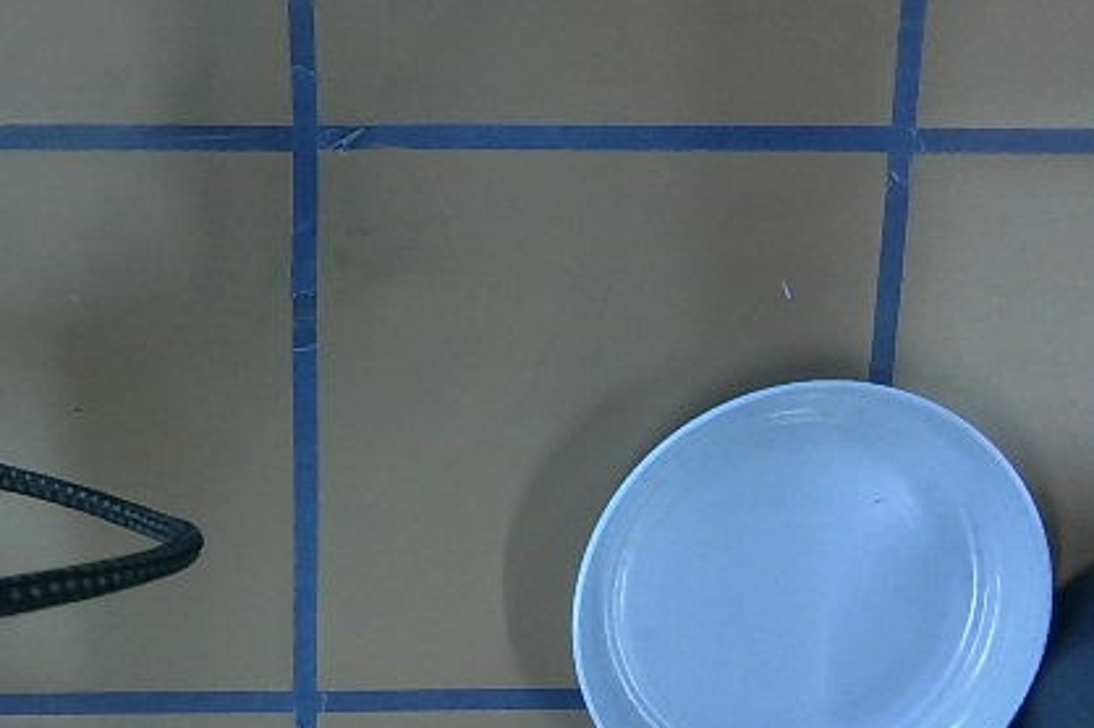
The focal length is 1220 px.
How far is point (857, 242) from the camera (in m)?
0.49
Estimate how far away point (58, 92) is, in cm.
47.4
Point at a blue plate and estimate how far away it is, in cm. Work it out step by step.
Location: (815, 585)
Edge pixels: (588, 706), (1034, 505)
Span in the image = sqrt((1034 - 588)**2 + (706 - 505)**2) = 489 px
Real span ~ 19.8 cm
Depth = focal length * real span / span in the image = 1220 * 19.8 / 489 = 49.4 cm
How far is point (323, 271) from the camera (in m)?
0.49
